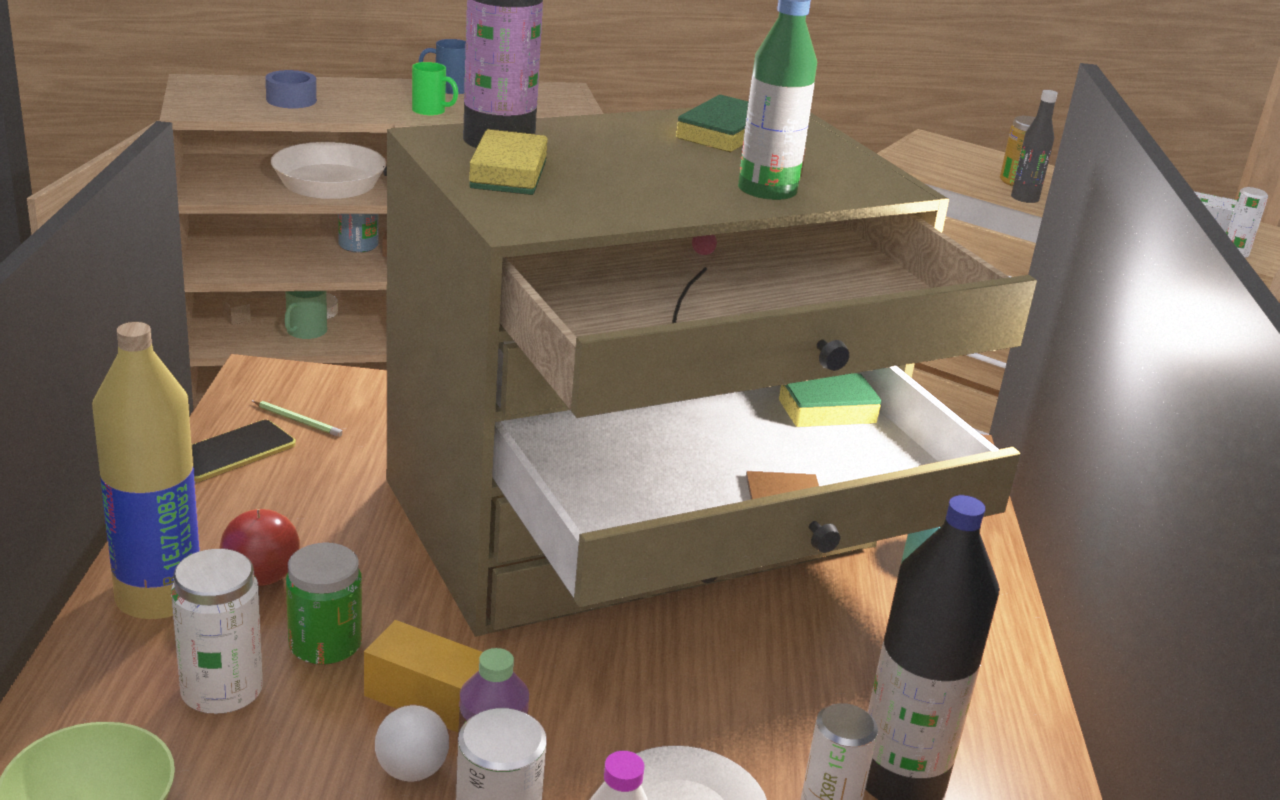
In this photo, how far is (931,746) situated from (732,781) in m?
0.185

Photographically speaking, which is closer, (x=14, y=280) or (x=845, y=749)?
(x=845, y=749)

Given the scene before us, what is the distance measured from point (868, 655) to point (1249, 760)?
50.7 cm

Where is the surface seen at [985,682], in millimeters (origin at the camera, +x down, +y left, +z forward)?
(296, -362, 1501)

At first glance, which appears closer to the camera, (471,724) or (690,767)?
(471,724)

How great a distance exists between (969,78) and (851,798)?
139.88 inches

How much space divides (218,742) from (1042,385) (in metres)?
1.019

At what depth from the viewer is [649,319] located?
53.72 inches

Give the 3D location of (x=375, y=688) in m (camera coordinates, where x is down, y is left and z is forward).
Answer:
(0.279, 0.256, 1.387)

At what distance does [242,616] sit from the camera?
1.313 meters

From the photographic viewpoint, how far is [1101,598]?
4.692 feet

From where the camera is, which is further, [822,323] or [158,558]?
[158,558]

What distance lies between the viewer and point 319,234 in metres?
3.254

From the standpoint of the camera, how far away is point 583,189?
4.641 ft

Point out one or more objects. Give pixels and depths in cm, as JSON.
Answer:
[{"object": "jar", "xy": [217, 631], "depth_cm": 130.5}]

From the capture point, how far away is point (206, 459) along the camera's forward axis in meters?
1.718

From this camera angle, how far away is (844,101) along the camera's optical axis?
172.29 inches

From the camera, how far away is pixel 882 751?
1.316m
